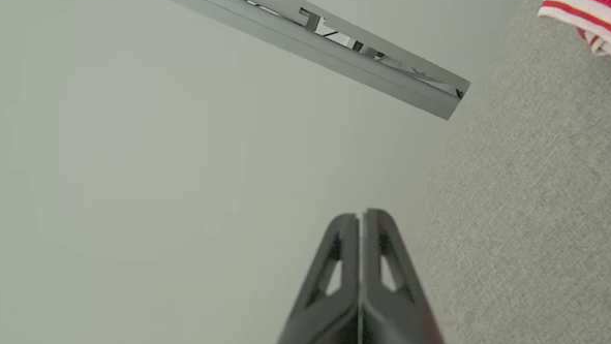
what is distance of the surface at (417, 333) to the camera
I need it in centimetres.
~7.2 centimetres
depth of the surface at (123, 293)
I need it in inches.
~35.0 inches
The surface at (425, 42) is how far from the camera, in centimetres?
~69.3 centimetres
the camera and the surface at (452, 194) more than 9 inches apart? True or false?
True
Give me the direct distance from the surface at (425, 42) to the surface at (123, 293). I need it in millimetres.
~638 millimetres
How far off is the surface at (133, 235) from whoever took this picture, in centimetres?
~83.6 centimetres
